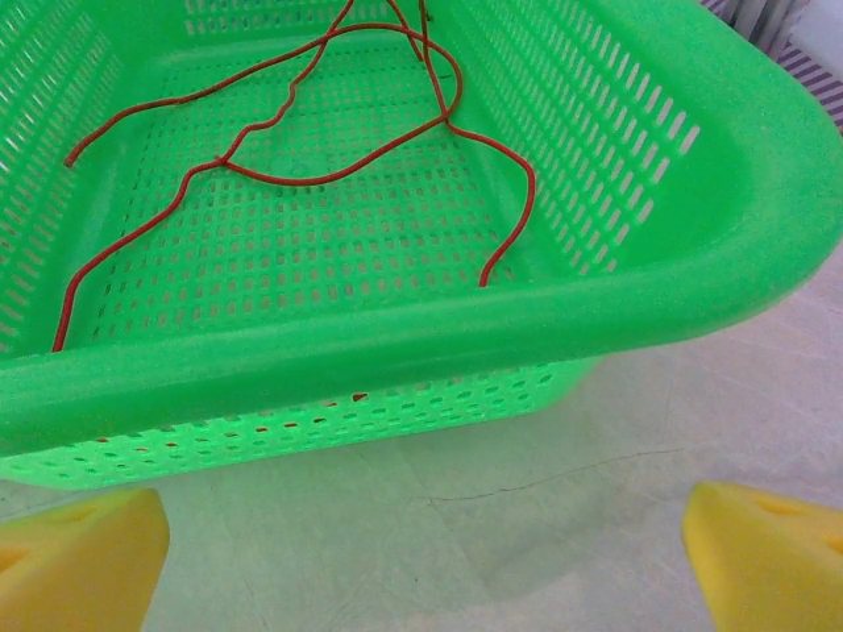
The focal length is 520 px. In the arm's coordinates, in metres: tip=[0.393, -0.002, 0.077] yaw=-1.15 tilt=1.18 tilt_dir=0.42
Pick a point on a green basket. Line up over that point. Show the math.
Green basket: pixel (395, 342)
Spot straight below the gripper: (425, 600)
Error right in the picture ≈ -0.004 m
Error up in the picture ≈ 0.020 m
Picture right, in the arm's axes = (cos(yaw), sin(yaw)) = (cos(-1.15), sin(-1.15)) = (0.408, -0.913)
Picture up, in the arm's axes = (-sin(yaw), cos(yaw)) = (0.913, 0.408)
Move = error right × picture right + error up × picture up = -0.004 × (0.408, -0.913) + 0.020 × (0.913, 0.408) = (0.017, 0.012) m
New position = tip + move = (0.393, -0.002) + (0.017, 0.012) = (0.410, 0.010) m
Length of the move = √(0.017² + 0.012²) = 0.021 m
Lined up already (within 0.02 m)? 0.021 ≥ 0.02, so no
